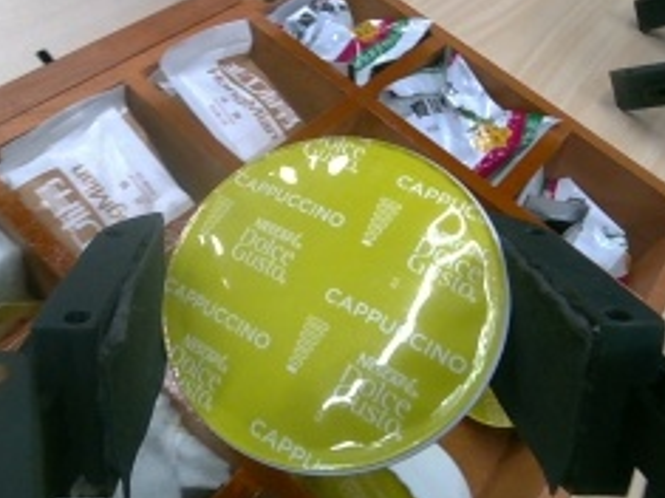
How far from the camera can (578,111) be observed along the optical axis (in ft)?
1.174

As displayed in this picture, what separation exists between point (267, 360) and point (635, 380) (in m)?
0.044

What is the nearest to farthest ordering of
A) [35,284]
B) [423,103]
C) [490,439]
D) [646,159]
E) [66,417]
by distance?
[66,417] → [35,284] → [490,439] → [423,103] → [646,159]

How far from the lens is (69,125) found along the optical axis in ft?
0.636

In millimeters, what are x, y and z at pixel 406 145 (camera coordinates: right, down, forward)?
(27, -39, 233)

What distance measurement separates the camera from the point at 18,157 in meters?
0.182

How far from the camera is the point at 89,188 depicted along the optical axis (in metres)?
0.193

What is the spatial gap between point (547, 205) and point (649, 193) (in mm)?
55

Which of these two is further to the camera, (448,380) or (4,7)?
(4,7)

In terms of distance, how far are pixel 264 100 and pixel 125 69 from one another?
0.180ft

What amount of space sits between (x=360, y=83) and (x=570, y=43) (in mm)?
216

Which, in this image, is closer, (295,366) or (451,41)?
(295,366)

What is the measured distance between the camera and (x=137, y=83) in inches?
8.12

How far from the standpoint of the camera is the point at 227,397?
8.5cm

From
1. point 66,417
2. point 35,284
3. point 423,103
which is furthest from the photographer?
point 423,103

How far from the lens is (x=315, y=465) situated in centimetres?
8.2

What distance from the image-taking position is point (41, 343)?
6.5cm

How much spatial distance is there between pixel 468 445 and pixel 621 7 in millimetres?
354

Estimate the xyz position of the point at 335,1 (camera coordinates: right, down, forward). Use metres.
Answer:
(0.001, -0.114, 0.279)

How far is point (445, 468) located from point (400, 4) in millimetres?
199

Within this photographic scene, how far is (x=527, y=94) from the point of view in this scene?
26.7cm

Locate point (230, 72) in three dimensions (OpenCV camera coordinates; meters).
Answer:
(-0.041, -0.070, 0.237)

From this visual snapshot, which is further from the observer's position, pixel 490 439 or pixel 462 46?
pixel 462 46
